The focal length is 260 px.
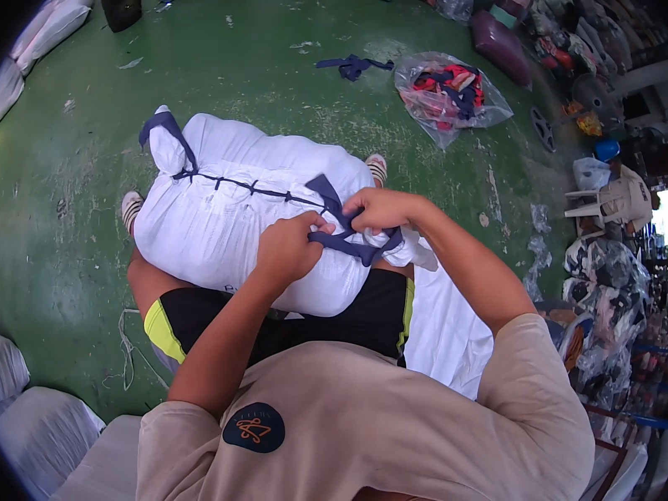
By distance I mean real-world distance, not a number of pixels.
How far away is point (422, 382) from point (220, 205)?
38.2cm

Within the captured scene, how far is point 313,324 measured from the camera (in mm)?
455

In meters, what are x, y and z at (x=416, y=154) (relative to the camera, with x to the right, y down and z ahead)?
(0.415, -0.489, 1.192)

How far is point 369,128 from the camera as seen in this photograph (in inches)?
44.48

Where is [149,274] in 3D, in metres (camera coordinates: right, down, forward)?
(-0.364, 0.044, 0.410)

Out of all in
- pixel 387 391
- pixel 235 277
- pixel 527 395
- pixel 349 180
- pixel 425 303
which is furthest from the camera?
pixel 425 303

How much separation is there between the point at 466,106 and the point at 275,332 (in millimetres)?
1476

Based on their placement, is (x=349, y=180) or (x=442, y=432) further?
(x=349, y=180)

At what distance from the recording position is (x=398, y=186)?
1147 millimetres

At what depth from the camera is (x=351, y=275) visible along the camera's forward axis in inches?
17.13

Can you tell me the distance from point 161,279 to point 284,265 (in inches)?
11.06

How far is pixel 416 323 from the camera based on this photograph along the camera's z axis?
3.417 feet

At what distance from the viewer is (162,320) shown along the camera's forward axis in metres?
0.37

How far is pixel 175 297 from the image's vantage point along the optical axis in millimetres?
418

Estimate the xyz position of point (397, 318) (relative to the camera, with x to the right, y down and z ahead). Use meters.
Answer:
(0.124, 0.133, 0.482)

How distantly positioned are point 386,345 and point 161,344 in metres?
0.42

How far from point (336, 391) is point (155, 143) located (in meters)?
0.48

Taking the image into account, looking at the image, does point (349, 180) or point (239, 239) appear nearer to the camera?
point (239, 239)

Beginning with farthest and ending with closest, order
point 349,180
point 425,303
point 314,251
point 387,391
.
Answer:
point 425,303
point 349,180
point 314,251
point 387,391

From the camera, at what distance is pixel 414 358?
3.252ft

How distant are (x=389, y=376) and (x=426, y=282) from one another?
845 mm

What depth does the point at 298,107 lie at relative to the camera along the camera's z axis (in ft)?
3.42
